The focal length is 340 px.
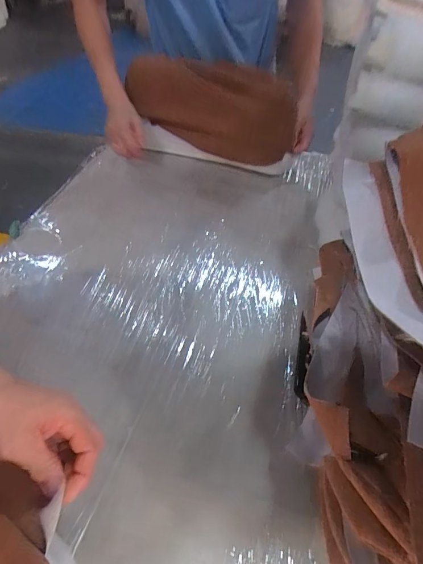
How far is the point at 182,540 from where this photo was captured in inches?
14.70

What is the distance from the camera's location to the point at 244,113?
0.81 metres

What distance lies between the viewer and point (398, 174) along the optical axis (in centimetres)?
31.6

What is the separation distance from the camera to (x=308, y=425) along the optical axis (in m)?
0.35

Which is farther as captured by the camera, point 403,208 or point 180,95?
point 180,95

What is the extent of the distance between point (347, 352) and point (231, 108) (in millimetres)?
661

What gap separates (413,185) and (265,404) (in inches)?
12.95

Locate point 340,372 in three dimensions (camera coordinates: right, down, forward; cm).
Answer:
(12.7, 8.9, 33.9)

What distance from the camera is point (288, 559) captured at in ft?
1.19

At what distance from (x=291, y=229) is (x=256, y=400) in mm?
376

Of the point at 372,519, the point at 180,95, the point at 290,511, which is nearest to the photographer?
the point at 372,519

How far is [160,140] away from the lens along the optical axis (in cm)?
93.0

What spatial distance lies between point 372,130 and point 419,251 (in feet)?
0.97

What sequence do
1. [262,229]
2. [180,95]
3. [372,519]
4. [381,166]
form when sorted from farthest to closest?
[180,95] → [262,229] → [381,166] → [372,519]

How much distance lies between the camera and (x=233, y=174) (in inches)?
36.63

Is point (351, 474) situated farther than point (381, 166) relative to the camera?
No

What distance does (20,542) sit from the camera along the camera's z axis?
10.97 inches

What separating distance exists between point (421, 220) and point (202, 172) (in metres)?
0.72

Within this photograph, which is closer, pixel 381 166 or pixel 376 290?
pixel 376 290

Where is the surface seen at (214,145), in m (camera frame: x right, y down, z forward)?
(0.008, -0.348, 0.881)

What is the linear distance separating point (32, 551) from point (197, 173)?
0.85 m

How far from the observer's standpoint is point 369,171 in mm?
354

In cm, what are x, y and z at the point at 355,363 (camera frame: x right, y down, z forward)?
(14.4, 8.1, 34.5)
